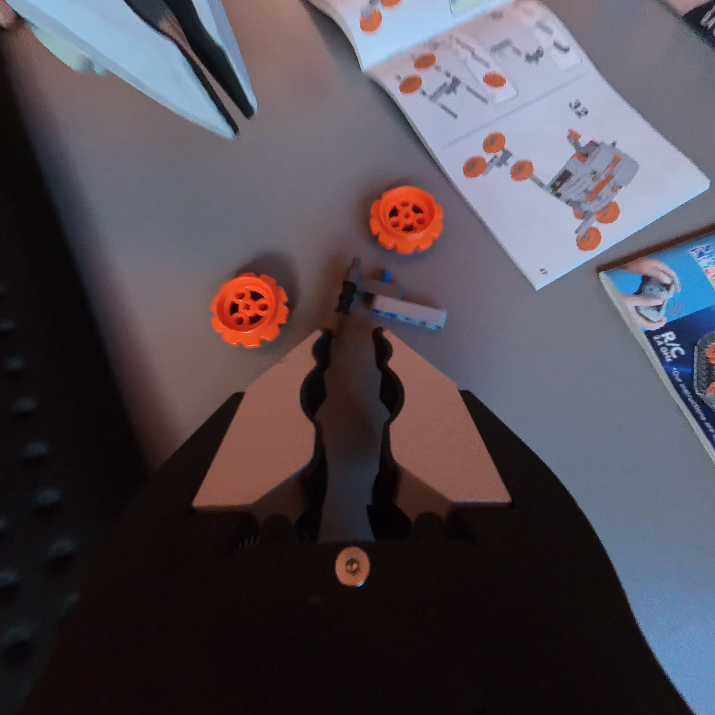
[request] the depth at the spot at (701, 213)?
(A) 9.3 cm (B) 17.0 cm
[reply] B
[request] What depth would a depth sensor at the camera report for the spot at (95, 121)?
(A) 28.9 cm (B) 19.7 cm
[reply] B
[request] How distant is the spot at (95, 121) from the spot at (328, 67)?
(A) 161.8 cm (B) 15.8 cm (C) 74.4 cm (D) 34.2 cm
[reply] B
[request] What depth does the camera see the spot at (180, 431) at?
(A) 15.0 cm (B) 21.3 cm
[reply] A
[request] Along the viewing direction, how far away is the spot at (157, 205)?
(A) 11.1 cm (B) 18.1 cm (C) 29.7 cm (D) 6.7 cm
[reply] B
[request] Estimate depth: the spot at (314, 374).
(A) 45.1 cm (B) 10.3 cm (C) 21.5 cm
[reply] B
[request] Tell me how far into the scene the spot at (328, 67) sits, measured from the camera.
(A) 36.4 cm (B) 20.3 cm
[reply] B
